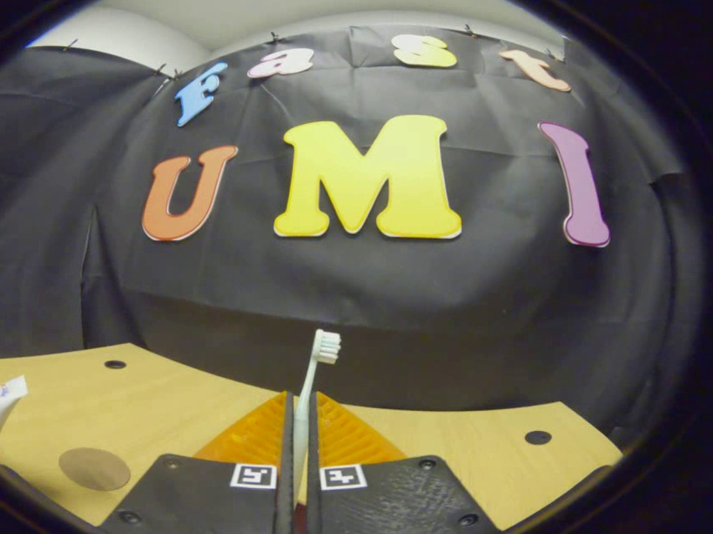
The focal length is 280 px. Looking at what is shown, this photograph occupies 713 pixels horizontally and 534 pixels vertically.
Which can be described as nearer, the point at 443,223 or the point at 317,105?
the point at 443,223

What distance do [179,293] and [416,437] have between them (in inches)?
22.43

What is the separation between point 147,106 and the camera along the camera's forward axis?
679 millimetres

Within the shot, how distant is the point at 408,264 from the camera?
42.8 centimetres

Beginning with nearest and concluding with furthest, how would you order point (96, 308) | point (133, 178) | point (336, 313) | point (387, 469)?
point (387, 469)
point (336, 313)
point (96, 308)
point (133, 178)

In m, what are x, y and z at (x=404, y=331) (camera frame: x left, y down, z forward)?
(-0.077, 0.111, 0.405)

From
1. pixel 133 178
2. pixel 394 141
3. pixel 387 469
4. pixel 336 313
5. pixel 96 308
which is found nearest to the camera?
pixel 387 469

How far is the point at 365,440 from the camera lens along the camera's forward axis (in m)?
0.087

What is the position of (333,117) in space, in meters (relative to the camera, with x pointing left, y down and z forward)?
(0.033, -0.395, 0.535)

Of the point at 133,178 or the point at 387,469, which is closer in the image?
the point at 387,469

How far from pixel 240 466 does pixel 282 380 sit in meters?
0.416

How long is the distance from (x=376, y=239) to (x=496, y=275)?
0.212m

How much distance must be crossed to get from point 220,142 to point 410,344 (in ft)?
2.383

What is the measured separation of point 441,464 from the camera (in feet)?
0.203

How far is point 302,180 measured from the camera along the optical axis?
0.515m

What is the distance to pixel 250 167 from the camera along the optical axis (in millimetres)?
562

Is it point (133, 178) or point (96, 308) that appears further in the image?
point (133, 178)

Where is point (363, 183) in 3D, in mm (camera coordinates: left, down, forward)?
(-17, -176, 482)

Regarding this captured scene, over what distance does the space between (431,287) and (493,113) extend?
48.2 cm

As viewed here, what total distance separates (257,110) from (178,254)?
0.507 meters

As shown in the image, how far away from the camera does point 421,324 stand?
1.318ft

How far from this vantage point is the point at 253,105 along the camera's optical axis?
0.614 metres

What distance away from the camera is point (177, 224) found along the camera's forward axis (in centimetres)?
55.7
